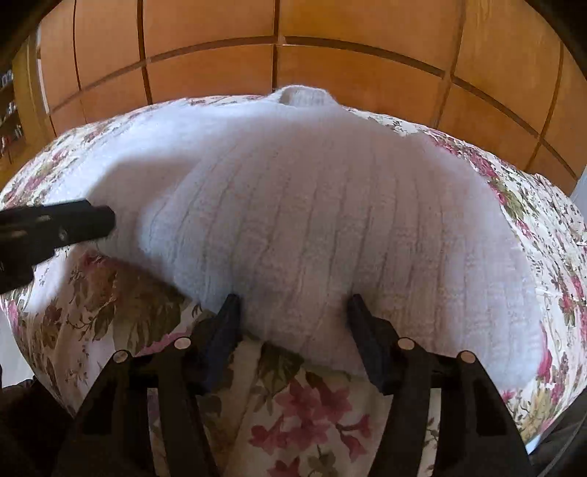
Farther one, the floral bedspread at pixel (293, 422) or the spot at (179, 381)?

The floral bedspread at pixel (293, 422)

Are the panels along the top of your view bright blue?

No, the panels along the top are orange-brown.

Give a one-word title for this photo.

Laundry

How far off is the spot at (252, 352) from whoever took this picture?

0.106 meters

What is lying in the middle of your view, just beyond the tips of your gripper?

A piece of grey cloth

